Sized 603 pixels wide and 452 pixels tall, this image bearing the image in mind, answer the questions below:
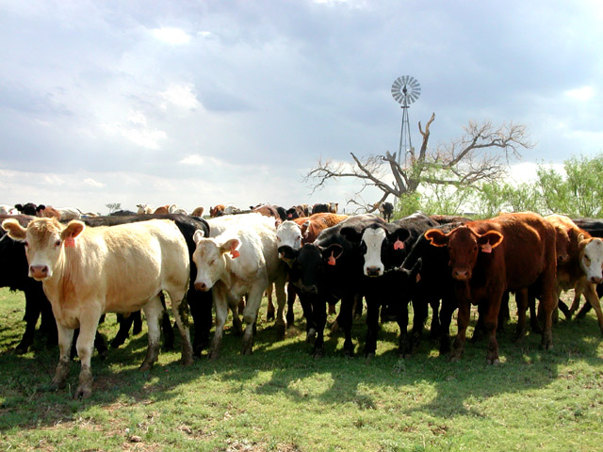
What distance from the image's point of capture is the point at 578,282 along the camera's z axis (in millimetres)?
9523

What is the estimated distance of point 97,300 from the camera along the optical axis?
19.4 feet

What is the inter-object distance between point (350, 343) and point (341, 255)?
1469mm

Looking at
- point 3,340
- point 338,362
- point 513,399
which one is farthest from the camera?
point 3,340

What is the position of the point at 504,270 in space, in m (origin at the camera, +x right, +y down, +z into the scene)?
(3.16, 0.70, 7.50)

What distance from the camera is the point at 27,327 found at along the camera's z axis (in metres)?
7.86

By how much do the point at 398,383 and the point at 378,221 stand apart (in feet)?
12.5

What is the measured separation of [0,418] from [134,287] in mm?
2059

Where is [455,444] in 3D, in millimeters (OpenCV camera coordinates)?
(1428, 2031, 4469)

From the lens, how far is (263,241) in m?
8.95

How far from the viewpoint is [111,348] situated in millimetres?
7988

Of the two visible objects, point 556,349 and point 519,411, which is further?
point 556,349

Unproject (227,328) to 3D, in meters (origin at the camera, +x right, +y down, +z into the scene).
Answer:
(-1.48, 2.04, 9.62)

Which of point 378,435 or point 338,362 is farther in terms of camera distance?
point 338,362

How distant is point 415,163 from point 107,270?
74.9ft

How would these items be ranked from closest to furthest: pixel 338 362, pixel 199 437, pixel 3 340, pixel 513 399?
pixel 199 437, pixel 513 399, pixel 338 362, pixel 3 340

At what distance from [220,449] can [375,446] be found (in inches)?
56.2

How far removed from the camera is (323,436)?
466 cm

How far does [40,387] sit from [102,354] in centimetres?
160

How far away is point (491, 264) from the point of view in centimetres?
730

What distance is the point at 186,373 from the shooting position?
6.61 m

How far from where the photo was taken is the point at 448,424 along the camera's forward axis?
195 inches

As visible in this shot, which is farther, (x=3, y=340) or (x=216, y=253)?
(x=3, y=340)
